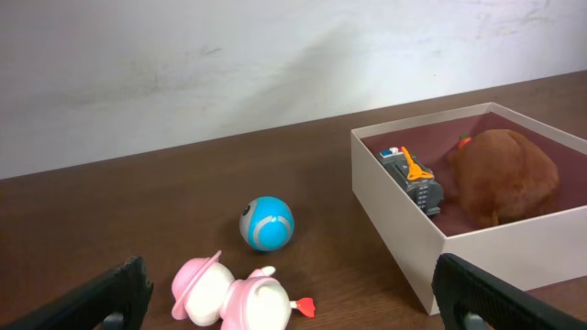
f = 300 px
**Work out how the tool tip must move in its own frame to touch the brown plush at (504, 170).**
right: 21.2 centimeters, down: 6.3 centimeters, forward: 19.5 centimeters

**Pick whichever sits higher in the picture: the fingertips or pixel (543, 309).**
the fingertips

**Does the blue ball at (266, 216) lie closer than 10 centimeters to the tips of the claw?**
no

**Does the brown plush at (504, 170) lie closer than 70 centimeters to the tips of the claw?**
yes

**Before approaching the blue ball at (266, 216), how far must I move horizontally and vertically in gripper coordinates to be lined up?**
left: 2.9 centimeters, down: 10.9 centimeters

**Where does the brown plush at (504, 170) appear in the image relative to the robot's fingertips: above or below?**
above

